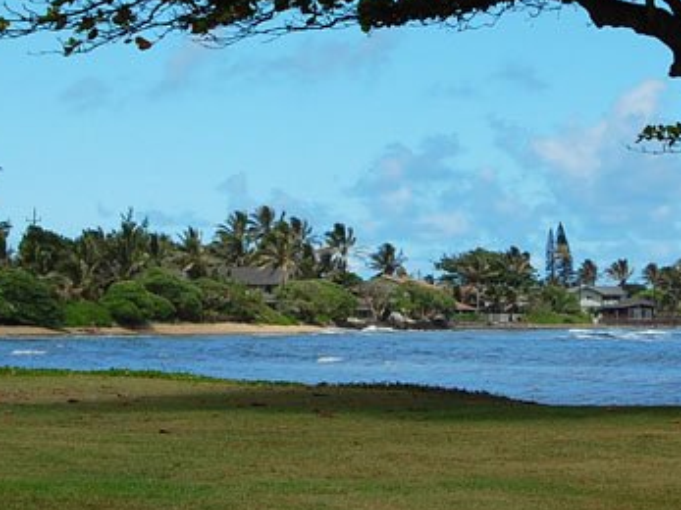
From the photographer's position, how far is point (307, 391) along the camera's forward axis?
22451 millimetres

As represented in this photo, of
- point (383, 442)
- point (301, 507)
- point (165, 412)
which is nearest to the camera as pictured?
point (301, 507)

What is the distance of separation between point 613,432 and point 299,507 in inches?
251

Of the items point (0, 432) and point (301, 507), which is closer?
point (301, 507)

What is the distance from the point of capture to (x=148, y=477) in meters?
12.3

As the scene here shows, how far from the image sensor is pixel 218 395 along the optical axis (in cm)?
2172

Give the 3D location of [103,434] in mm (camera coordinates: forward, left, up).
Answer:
(16058, 2202, -1661)

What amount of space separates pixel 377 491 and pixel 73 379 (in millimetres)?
14467

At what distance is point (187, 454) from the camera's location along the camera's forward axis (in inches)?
559

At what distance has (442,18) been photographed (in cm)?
2151

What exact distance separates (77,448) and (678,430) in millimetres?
5932

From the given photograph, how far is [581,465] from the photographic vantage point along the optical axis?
13599 millimetres

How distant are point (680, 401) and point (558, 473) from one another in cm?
2578

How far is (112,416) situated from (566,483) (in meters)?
7.17

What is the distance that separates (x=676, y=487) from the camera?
11999 mm

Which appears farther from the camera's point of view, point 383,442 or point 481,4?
point 481,4

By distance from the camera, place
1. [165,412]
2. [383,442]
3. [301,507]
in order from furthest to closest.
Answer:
[165,412] → [383,442] → [301,507]

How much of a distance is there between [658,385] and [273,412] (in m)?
27.9

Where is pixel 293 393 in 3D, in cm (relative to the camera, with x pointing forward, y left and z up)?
(2199, 60, -176)

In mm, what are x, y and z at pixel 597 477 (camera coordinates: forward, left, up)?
(12642, -1899, -1640)

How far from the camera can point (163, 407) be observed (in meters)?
19.7

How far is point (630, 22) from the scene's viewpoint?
20.0 metres
